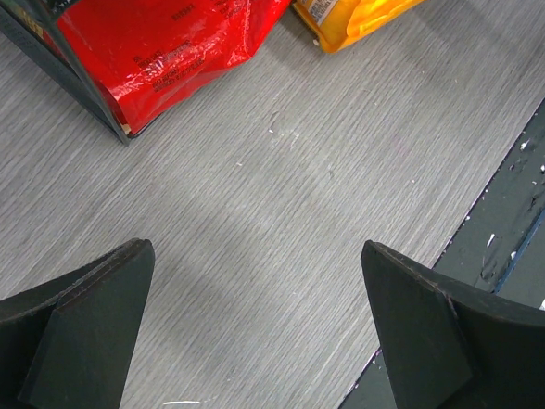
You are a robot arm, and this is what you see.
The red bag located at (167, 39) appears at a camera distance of 7 in.
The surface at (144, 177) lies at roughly 10 in from the camera.
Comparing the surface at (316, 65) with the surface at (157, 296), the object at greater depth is the surface at (316, 65).
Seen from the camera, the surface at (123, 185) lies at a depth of 10 in.
